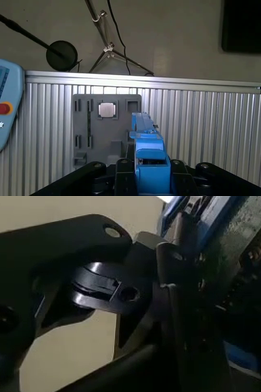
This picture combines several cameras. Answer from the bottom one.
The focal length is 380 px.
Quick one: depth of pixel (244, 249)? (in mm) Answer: 108 millimetres.
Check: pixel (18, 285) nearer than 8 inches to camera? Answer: Yes.
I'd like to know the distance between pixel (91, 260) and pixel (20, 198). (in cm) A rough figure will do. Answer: 147 centimetres.
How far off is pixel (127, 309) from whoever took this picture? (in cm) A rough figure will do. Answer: 11 centimetres.
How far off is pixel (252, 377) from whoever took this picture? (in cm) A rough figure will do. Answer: 9 centimetres.
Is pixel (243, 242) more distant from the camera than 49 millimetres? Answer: Yes.
